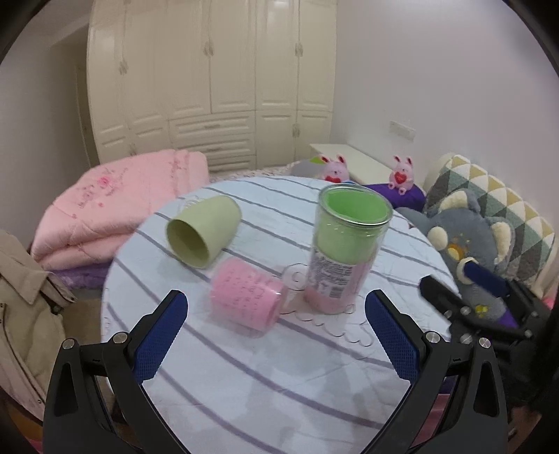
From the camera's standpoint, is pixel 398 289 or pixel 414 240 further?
pixel 414 240

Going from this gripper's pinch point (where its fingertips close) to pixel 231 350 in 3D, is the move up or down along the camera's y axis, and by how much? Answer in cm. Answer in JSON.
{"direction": "down", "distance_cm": 8.6}

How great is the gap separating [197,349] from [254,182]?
38.7 centimetres

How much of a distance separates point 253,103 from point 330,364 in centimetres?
196.6

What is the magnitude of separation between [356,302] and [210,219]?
0.213 metres

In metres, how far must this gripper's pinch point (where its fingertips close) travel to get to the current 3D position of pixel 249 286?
0.070

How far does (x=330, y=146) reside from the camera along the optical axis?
5.496 ft

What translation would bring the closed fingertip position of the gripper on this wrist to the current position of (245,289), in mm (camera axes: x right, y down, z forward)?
(-27, 20, 62)

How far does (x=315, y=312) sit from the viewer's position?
0.756 feet

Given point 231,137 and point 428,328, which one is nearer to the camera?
point 428,328

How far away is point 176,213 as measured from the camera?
38.7cm

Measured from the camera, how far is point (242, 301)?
0.189 m

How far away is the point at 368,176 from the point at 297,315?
1158mm

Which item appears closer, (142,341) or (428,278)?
(142,341)

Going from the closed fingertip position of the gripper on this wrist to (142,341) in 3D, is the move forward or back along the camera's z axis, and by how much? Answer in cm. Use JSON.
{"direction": "back", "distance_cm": 6.9}

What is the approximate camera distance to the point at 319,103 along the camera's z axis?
5.916 ft

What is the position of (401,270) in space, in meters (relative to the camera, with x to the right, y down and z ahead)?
(0.187, 0.060, 0.276)

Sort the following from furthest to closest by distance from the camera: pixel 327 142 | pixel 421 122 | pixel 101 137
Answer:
1. pixel 327 142
2. pixel 101 137
3. pixel 421 122

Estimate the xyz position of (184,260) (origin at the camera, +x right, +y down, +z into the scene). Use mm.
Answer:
(-129, 43, 286)

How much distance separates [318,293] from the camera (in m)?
0.217

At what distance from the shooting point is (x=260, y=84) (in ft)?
5.172

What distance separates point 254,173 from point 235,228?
134.7 centimetres

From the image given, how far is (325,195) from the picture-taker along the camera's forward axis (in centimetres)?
18.5

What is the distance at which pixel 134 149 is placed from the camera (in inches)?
62.30

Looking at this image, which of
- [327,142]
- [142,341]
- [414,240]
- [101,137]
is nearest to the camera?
[142,341]

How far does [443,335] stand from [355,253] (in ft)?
0.599

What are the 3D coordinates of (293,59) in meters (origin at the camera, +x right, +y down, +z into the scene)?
(0.165, -1.533, 1.484)
